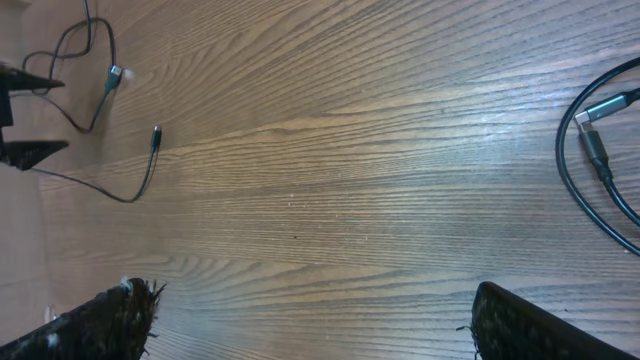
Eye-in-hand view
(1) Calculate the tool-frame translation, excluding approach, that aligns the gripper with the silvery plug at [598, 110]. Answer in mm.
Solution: It's 195 mm right and 21 mm up in the gripper's frame.
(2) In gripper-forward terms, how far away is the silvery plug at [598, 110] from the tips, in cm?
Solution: That'd be 15.3 cm.
